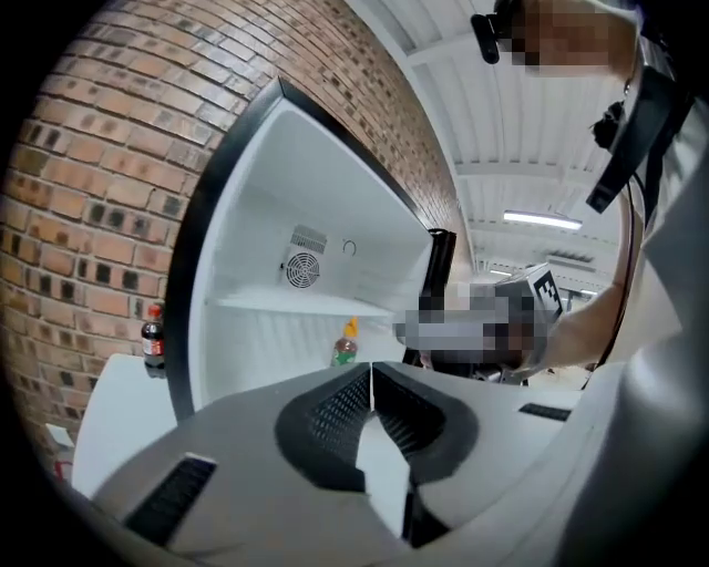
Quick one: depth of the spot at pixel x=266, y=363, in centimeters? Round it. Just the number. 33
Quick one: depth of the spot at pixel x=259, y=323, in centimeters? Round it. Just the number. 32
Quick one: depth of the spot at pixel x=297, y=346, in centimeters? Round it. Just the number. 39
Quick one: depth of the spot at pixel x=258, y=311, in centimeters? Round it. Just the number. 32
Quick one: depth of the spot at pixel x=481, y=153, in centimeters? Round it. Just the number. 160
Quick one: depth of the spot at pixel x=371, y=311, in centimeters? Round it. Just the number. 34
